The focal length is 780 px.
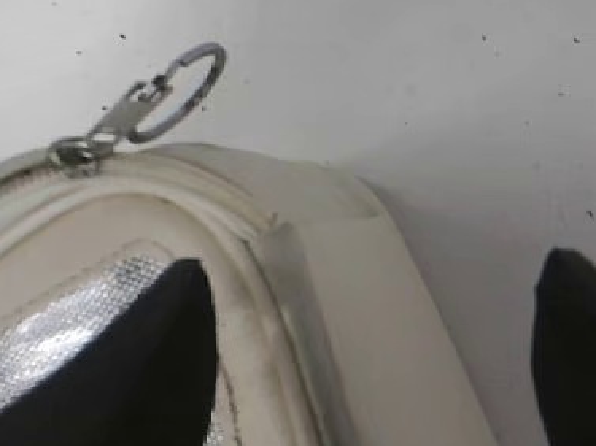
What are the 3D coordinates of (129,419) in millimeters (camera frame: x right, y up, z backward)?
(-18, -21, -89)

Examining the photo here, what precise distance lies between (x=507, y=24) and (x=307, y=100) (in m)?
0.073

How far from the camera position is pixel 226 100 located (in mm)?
278

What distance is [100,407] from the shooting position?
8.4cm

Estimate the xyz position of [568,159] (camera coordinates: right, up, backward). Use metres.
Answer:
(0.088, 0.020, -0.246)

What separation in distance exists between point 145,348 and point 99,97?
21.4cm

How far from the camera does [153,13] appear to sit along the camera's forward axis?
286 millimetres

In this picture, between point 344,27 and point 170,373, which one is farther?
point 344,27

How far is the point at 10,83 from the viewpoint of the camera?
0.993 feet

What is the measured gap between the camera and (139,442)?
0.093 meters

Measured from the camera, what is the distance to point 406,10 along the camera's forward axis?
25.9cm

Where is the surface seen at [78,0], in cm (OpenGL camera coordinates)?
(-8.1, 8.2, -29.4)

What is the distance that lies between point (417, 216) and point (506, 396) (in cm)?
6.5

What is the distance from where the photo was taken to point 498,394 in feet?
0.839

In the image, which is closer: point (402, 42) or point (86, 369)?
point (86, 369)

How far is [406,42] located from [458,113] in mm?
31

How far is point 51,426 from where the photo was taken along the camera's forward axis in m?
0.081

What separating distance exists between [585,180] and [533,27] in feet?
0.175

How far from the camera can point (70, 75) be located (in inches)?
11.63

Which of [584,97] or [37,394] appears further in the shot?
[584,97]

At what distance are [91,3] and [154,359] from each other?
0.226m
